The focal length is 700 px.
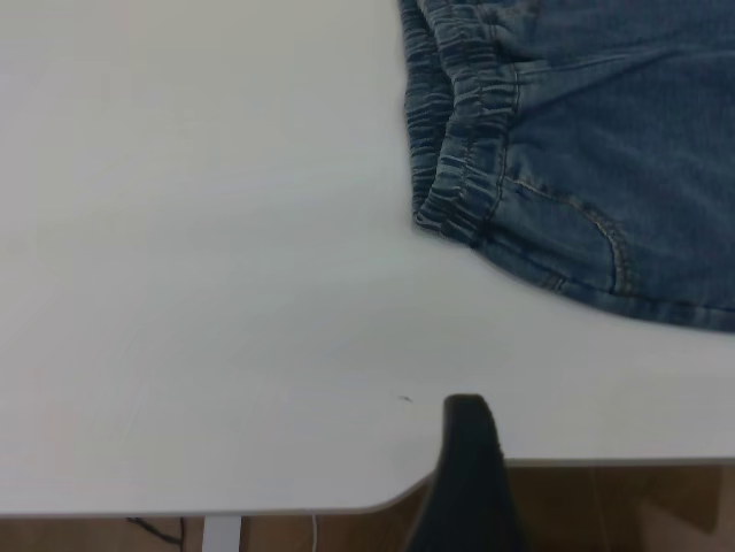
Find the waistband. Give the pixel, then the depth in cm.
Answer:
(459, 138), 47.4 cm

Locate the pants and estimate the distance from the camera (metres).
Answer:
(620,150), 0.469 metres

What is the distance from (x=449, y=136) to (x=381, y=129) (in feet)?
0.203

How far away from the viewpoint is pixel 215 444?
396 mm

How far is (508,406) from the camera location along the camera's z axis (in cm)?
40.3

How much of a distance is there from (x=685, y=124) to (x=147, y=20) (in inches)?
16.79

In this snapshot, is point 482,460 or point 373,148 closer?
point 482,460

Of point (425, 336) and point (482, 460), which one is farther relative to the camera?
point (425, 336)

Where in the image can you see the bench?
(206, 253)

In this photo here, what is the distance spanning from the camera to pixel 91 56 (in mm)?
568

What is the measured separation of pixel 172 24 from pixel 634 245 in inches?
15.93

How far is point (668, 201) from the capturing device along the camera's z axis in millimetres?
455

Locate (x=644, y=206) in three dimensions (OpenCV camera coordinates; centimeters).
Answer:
(17.2, -5.0, 45.4)

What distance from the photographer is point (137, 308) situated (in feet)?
1.457

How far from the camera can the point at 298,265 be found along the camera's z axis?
0.458m

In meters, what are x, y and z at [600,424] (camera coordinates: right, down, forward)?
(0.125, 0.079, 0.395)

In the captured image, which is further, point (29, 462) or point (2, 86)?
point (2, 86)

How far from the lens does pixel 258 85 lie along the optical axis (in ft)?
1.785

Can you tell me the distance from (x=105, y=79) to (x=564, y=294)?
385 mm

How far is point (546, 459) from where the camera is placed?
0.388 metres
